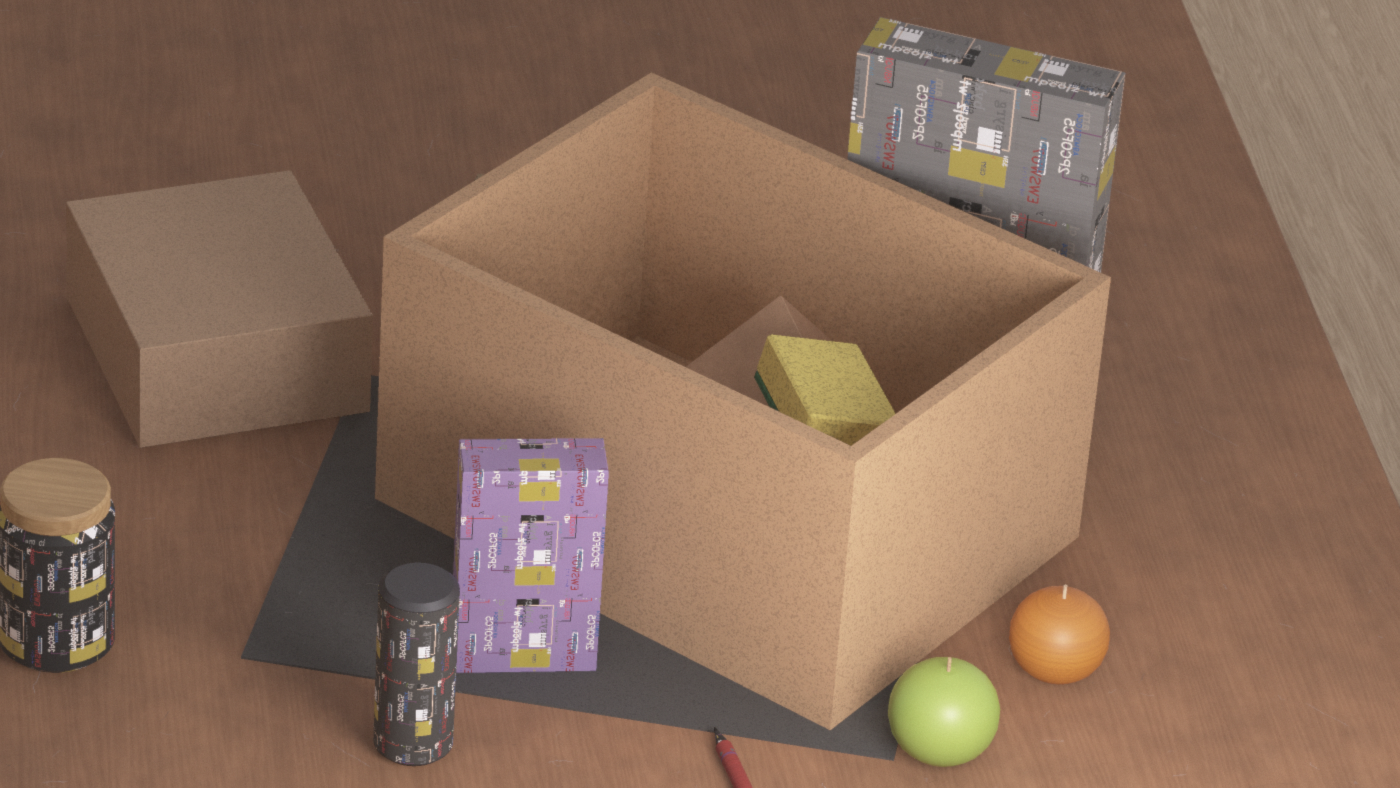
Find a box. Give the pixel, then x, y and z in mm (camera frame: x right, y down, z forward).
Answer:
[529, 553], at (-114, 107, 3573)

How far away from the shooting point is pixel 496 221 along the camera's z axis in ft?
12.301

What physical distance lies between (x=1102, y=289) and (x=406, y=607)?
55.3 centimetres

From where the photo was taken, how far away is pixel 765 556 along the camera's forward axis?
3564 mm

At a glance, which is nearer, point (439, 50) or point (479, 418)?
point (479, 418)

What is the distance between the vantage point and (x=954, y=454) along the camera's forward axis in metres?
3.587

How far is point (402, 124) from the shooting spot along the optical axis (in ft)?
13.818

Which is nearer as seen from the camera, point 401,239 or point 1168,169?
point 401,239

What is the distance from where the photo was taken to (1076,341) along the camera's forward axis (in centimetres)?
367.3

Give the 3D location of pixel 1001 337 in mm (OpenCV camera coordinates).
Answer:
(211, -40, 3747)

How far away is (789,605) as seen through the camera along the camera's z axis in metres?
3.570

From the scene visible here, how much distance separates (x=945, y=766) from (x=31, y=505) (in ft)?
2.068

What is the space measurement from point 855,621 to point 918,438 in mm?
132

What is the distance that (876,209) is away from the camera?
148.38 inches

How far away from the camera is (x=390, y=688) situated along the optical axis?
3505 millimetres

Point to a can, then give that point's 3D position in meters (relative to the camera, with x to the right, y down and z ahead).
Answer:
(416,664), at (-0.185, 0.176, 3.487)

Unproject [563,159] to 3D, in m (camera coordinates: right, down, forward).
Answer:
(-0.097, -0.166, 3.790)

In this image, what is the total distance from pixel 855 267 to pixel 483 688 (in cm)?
43.2

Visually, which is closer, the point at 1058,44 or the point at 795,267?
the point at 795,267
